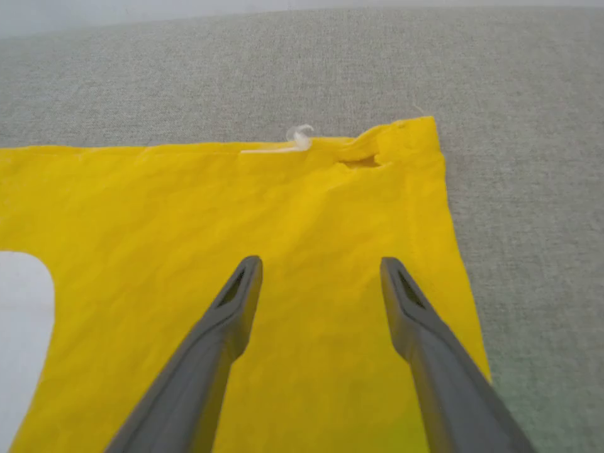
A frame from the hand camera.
> Of the point at (41, 46) and the point at (75, 121), which lies nearer to the camera?
the point at (75, 121)
> Of the point at (11, 106) and the point at (396, 437), which lies nearer to the camera?
the point at (396, 437)
> Of the point at (37, 80) and the point at (599, 184), which lies nearer to the camera?
the point at (599, 184)
> What distance is there between the point at (331, 408) and the point at (37, 80)?
0.258 m
> What's the distance from my viewpoint to the point at (331, 408)?
0.094 m
